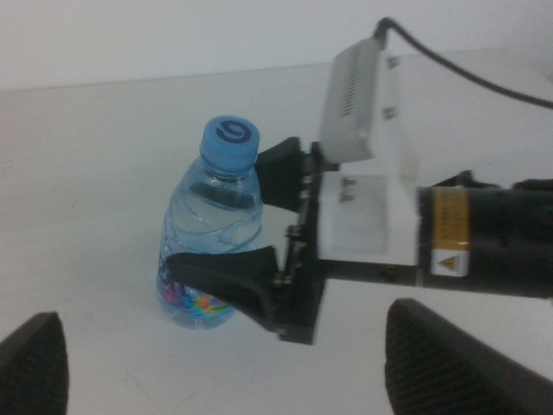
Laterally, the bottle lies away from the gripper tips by 0.3cm left.
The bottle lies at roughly 29.8cm from the camera.
